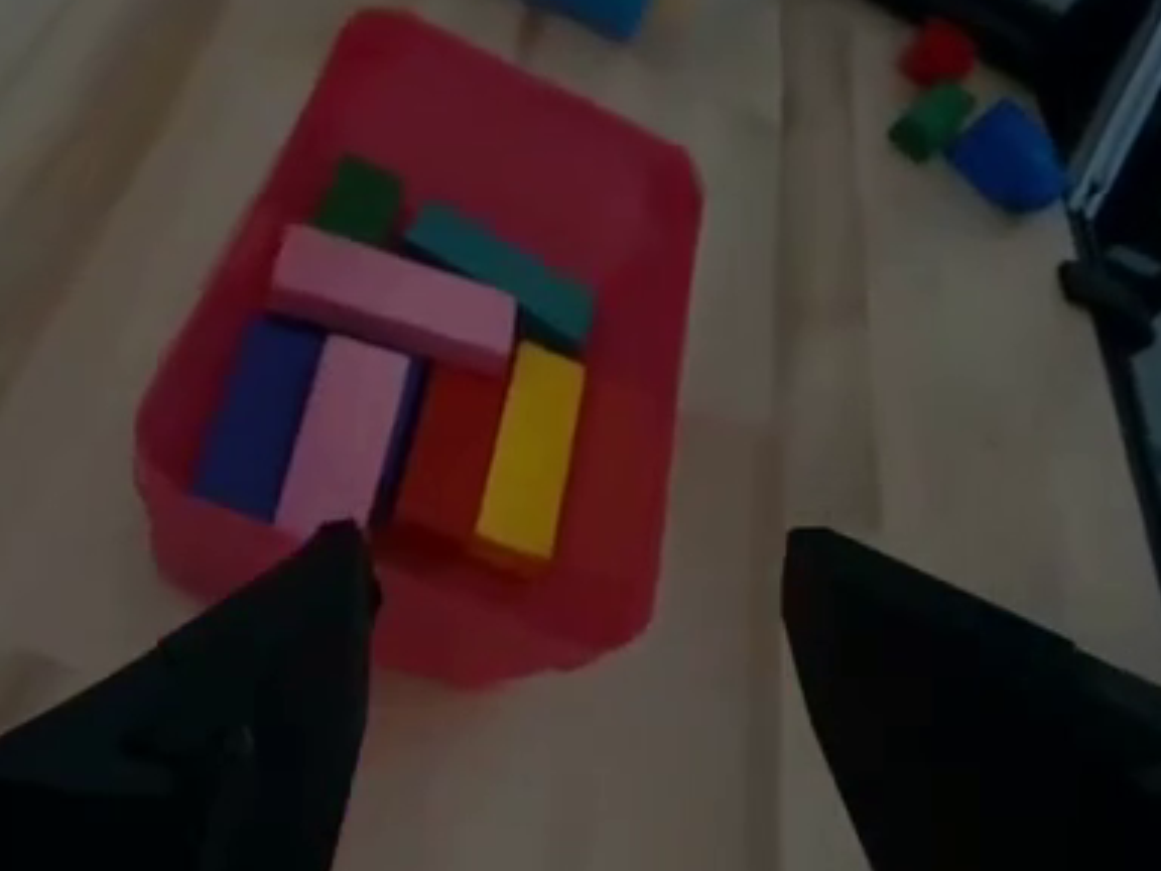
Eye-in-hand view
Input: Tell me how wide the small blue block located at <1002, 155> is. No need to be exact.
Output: 42 mm.
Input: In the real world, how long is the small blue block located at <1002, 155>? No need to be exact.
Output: 60 mm.
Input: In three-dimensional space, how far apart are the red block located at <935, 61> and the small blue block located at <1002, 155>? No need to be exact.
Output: 78 mm.
